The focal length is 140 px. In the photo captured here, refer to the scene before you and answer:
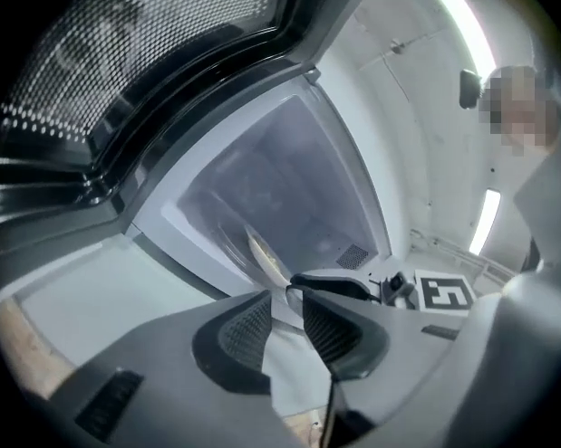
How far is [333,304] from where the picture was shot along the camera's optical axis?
0.077 meters

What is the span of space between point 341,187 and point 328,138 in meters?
0.079

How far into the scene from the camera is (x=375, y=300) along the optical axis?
4.69 inches

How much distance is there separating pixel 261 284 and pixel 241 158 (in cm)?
30.6

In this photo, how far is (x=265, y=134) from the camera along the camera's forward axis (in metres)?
0.232

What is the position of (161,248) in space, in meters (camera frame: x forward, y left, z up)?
(0.112, 0.119, -0.024)

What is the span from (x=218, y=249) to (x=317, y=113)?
19.1 centimetres

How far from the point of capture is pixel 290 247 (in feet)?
1.427

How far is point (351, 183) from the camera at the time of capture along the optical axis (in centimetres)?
15.9

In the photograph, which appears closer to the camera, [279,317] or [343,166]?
[343,166]

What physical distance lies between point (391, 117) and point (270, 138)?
8.038 ft

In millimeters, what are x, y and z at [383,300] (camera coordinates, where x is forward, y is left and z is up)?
(113, -110, -83)

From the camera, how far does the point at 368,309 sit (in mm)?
65

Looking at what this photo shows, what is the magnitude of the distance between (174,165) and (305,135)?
0.151 m

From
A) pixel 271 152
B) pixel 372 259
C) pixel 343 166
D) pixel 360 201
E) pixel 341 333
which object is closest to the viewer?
pixel 341 333

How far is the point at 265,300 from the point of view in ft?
0.313

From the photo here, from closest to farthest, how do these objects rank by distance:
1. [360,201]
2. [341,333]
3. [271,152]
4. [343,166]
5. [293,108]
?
[341,333], [293,108], [343,166], [360,201], [271,152]

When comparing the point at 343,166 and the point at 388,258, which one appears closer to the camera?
the point at 343,166

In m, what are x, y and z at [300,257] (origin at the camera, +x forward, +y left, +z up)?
(0.372, -0.055, -0.094)

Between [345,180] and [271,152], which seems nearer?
[345,180]

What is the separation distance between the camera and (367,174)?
158 mm

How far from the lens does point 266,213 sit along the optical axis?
1.350ft

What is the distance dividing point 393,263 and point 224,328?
1.031 ft
